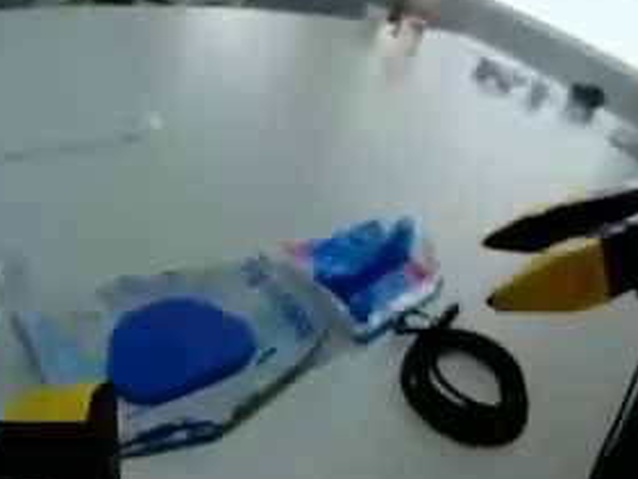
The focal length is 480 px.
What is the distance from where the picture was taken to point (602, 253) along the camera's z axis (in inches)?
6.80

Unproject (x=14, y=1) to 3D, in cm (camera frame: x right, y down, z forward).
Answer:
(-85.1, -59.8, 99.6)

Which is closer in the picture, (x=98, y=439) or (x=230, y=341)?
(x=98, y=439)

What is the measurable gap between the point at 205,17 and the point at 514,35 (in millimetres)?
1768

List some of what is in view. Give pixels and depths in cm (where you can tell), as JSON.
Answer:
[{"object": "white table", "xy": [173, 110], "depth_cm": 61.3}, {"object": "coiled cable", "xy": [464, 384]}]

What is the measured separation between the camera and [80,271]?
0.36 metres

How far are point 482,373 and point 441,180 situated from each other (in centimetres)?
33.7

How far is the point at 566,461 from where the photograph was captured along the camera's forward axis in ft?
1.04

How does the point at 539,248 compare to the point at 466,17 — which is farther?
the point at 466,17

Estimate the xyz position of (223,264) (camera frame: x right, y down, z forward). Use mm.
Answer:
(-79, 22, 395)

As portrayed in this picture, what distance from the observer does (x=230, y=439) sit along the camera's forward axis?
28.8 cm

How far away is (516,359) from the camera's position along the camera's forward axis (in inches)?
15.84

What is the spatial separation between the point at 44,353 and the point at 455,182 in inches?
22.11

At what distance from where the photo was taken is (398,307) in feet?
1.36

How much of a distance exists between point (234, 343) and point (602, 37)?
2.26 metres

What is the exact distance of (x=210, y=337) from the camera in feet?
1.10

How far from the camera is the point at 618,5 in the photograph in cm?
171.6

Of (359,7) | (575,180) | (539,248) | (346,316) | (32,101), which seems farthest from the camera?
(359,7)
